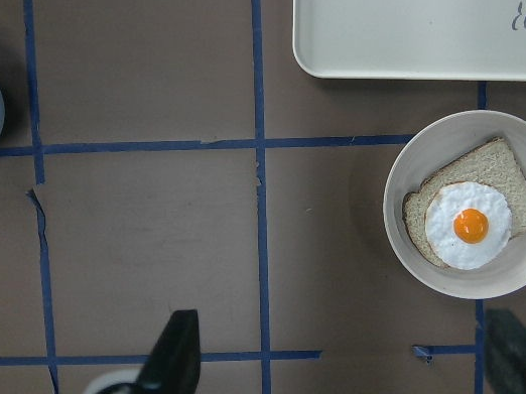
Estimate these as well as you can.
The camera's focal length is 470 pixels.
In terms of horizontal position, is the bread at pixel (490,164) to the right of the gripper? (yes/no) Yes
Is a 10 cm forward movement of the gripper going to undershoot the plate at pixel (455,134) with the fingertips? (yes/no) Yes
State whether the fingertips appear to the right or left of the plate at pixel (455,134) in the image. Left
